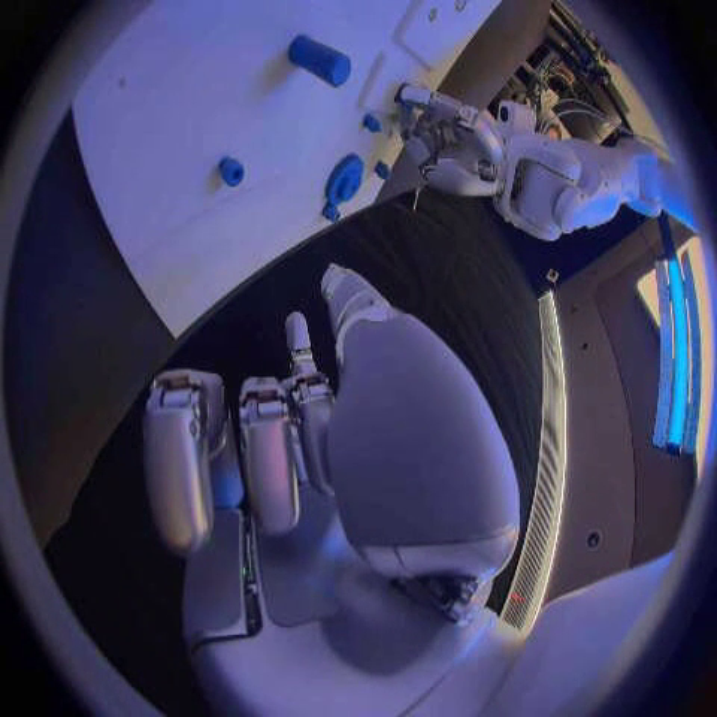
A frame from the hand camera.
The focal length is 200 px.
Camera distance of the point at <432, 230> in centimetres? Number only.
109.9
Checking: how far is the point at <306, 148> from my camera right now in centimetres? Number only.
14.3
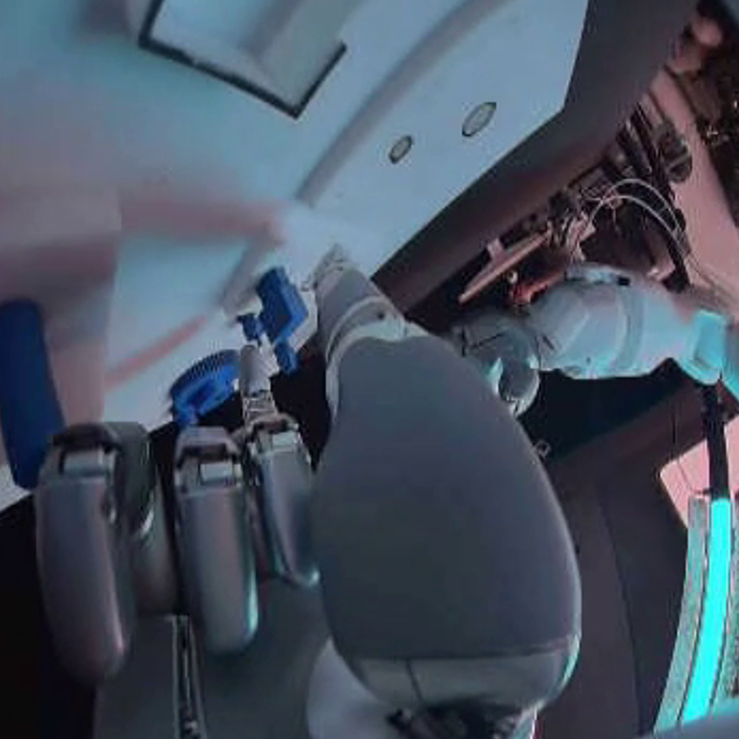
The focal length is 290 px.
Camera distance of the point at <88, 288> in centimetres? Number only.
6.2
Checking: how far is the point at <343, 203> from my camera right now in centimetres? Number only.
13.3
